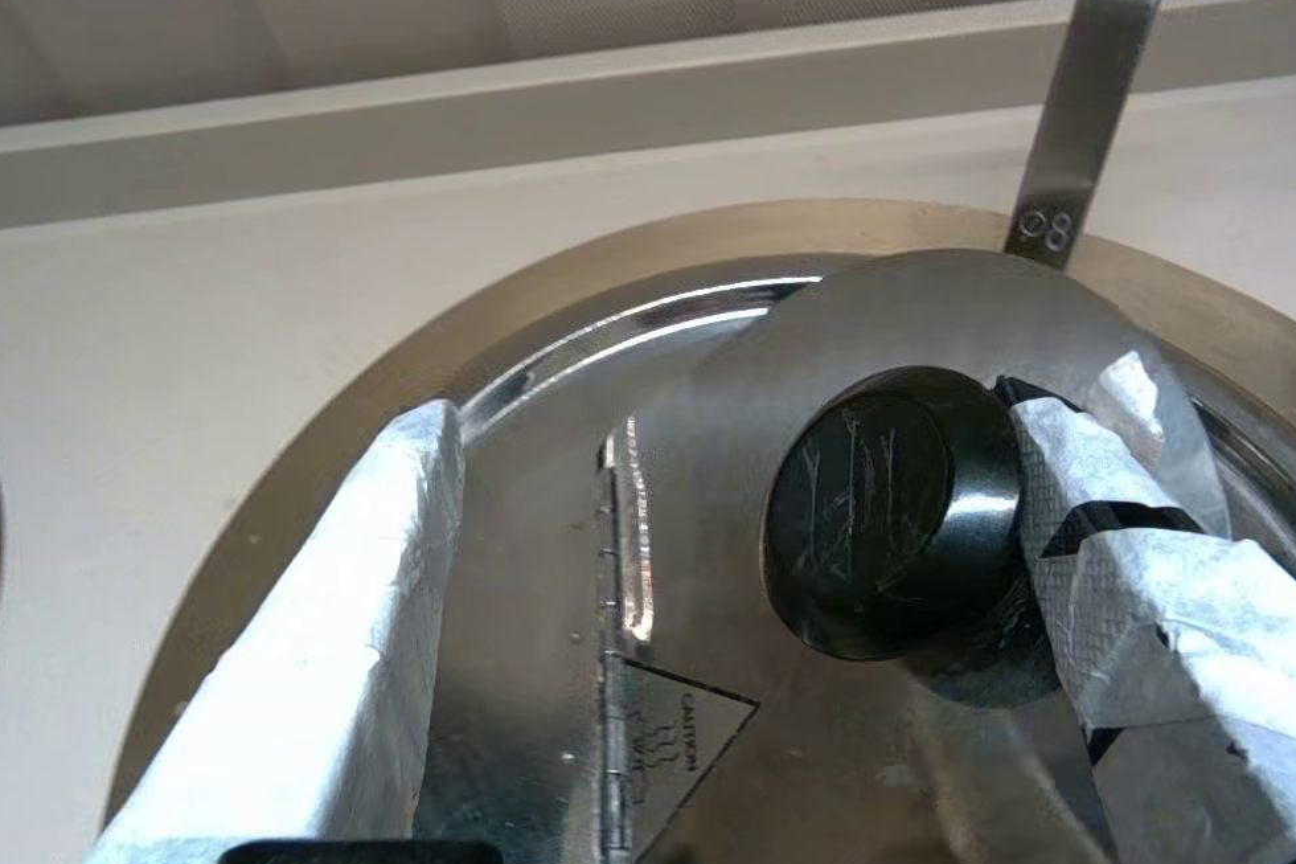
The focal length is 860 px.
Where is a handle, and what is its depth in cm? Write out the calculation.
Location: (1061, 209)
Edges: (1045, 106), (1116, 127)
Span in pixels = √((1116 - 1045)² + (127 - 106)²) = 74 px
True span ≈ 1.4 cm
Depth = focal length × true span / span in pixels = 860 × 1.4 / 74 = 16.3 cm
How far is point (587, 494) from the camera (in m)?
0.202
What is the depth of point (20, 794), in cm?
17.7
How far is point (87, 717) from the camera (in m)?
0.186
